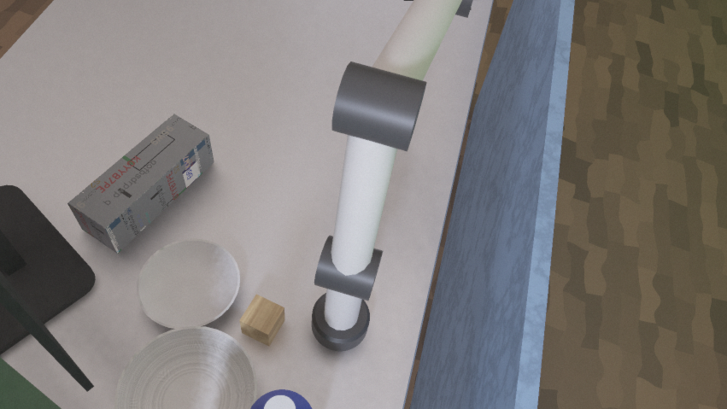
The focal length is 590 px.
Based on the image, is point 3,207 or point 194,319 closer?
point 194,319

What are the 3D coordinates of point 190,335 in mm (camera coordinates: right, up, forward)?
(-208, -158, 717)

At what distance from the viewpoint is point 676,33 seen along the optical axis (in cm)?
231.8

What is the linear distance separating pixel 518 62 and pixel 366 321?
665 mm

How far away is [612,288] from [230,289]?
4.060 feet

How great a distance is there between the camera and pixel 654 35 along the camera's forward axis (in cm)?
229.8

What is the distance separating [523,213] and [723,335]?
1223 millimetres

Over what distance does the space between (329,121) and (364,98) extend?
0.537m

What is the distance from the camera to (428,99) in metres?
1.021

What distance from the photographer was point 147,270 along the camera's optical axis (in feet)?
2.524

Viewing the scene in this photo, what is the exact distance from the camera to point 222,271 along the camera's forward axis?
2.601 feet

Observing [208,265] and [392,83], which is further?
[208,265]

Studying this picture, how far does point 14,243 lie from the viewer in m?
0.785

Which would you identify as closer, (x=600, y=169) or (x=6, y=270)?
(x=6, y=270)

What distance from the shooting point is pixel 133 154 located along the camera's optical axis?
2.675ft

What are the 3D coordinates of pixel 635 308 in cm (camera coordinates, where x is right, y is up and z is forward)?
(74.3, -28.5, 161.9)

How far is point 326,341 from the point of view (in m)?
0.735
